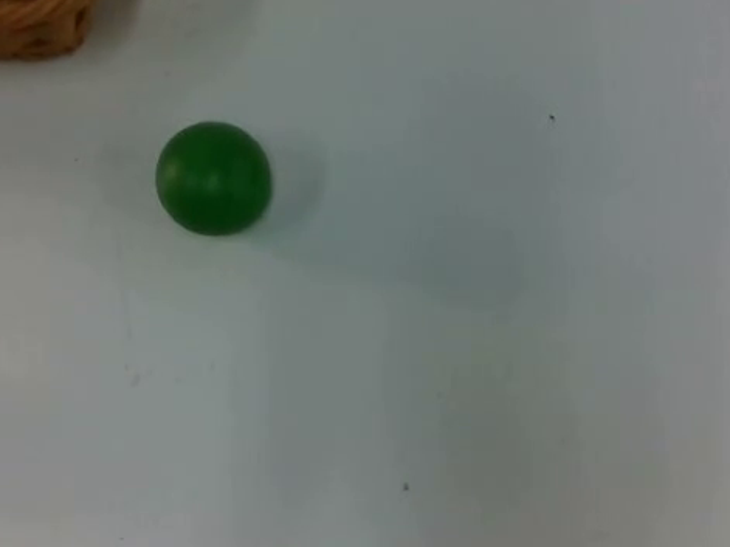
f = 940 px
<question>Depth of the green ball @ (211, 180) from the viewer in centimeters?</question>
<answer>It's roughly 35.8 cm from the lens.</answer>
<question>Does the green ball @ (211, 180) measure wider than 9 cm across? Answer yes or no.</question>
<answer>No</answer>
